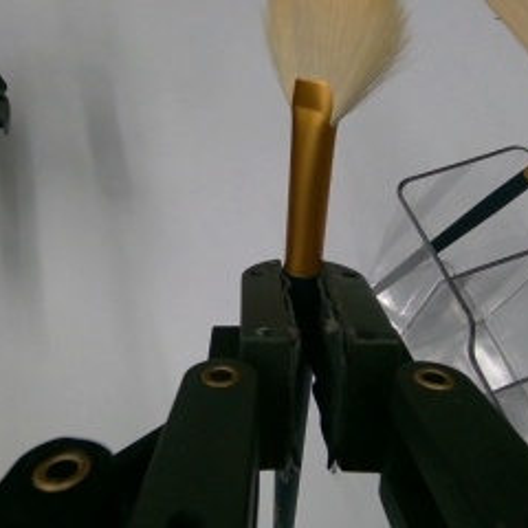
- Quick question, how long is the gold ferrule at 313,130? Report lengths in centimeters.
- 3.6 cm.
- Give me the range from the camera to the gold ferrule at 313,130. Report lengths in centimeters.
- It's roughly 8.5 cm from the lens.
